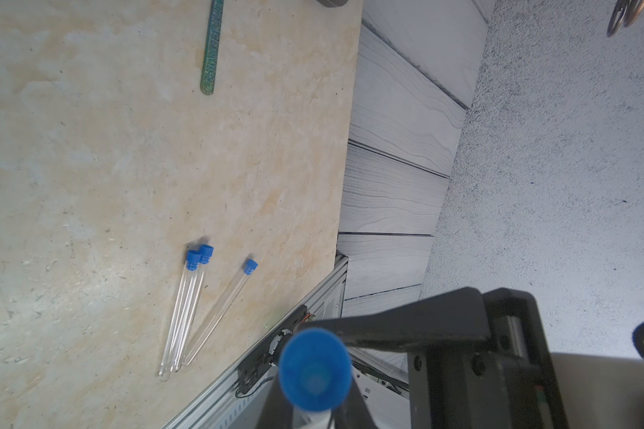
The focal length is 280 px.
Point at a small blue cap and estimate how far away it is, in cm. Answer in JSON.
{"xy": [316, 393], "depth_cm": 7.1}
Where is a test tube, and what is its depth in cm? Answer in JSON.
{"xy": [226, 300], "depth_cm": 41.3}
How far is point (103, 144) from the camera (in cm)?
22.9
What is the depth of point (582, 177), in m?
0.471
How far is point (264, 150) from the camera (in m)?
0.395
